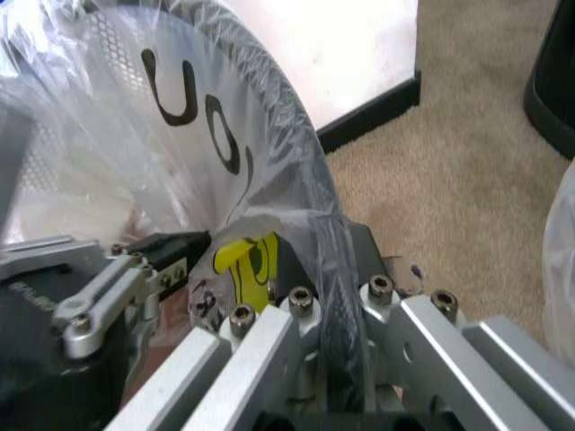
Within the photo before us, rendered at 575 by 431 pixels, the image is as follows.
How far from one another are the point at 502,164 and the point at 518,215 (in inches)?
3.13

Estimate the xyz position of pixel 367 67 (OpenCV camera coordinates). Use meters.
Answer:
(0.145, -0.197, 0.510)

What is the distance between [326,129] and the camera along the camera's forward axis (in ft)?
1.823

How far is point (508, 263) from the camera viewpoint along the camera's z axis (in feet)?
1.331

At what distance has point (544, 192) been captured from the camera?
0.435 m

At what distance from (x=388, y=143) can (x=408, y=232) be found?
15.7 cm

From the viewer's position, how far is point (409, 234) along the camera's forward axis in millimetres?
469

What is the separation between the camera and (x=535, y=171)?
45.5cm

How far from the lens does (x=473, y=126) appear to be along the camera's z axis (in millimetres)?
529

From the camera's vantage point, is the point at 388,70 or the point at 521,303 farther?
the point at 388,70

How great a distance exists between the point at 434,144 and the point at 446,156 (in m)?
0.031

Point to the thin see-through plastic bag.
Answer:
[180, 135]

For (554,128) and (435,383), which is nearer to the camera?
(435,383)

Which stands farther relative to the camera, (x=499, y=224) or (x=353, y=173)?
(x=353, y=173)

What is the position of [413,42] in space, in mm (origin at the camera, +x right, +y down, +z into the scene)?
(226, -231, 510)

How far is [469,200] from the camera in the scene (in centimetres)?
46.4

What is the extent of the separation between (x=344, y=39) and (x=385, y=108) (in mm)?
154

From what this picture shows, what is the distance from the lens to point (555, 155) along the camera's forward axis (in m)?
0.456
